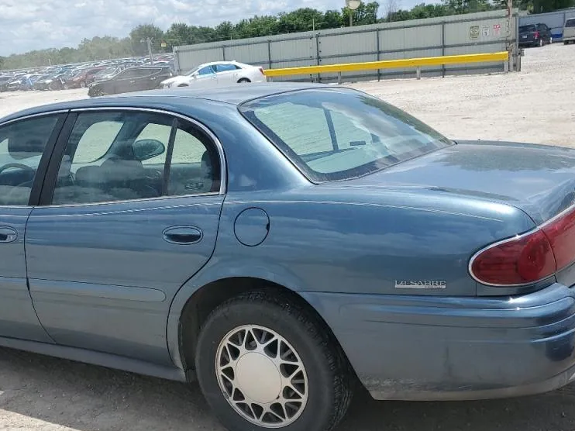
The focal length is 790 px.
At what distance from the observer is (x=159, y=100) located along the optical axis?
159 inches

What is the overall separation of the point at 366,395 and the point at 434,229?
4.31ft

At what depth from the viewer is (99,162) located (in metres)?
4.10

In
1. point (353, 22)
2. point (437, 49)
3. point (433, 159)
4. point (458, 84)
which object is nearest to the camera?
point (433, 159)

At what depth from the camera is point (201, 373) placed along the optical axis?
12.1 ft

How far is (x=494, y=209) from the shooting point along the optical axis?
3.10 metres

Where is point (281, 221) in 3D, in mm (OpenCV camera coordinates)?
(-26, 25, 3372)

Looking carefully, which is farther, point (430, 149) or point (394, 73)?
point (394, 73)

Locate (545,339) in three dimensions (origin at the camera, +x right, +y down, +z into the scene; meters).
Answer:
(0.95, 0.46, 3.02)

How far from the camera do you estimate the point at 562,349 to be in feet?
10.0

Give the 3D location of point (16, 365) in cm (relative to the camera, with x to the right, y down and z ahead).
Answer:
(-172, 95, 488)

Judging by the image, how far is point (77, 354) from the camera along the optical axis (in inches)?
164

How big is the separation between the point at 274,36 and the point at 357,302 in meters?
35.7

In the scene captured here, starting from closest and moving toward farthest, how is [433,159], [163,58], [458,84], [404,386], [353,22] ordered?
[404,386], [433,159], [458,84], [353,22], [163,58]

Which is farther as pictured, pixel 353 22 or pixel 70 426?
pixel 353 22

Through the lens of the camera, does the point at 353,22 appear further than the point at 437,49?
Yes

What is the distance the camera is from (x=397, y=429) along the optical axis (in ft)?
12.3

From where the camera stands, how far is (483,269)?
9.91 feet

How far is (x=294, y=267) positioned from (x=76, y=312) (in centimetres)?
136

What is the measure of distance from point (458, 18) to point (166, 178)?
31.7 meters

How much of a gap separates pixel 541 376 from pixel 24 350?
10.4 feet

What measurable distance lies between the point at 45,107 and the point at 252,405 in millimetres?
2104

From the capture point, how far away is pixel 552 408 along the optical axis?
12.7 ft
